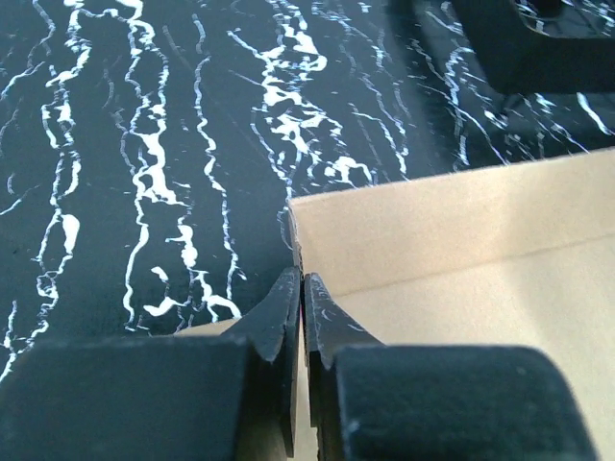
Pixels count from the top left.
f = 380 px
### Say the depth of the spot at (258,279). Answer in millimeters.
221 millimetres

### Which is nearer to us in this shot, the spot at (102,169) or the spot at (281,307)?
The spot at (281,307)

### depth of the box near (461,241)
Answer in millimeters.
225 millimetres

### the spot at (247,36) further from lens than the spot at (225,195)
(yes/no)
Yes

